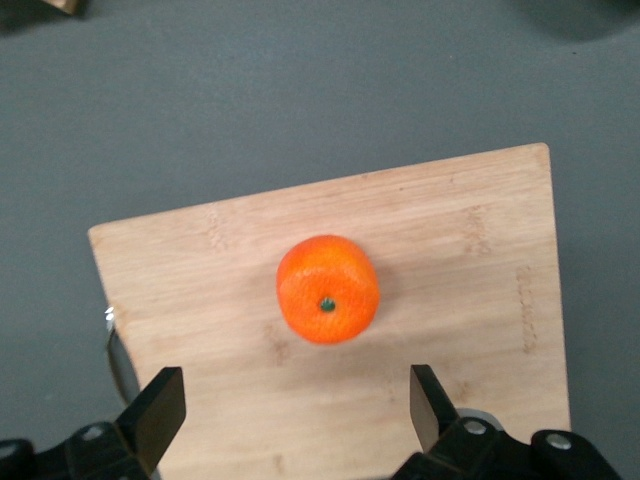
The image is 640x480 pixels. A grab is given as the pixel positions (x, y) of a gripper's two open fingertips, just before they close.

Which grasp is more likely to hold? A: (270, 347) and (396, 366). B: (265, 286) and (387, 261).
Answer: B

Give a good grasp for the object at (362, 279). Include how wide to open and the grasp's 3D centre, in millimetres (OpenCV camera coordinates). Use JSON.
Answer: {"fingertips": [[263, 284], [392, 283]], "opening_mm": 86, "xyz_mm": [3, 27, 259]}

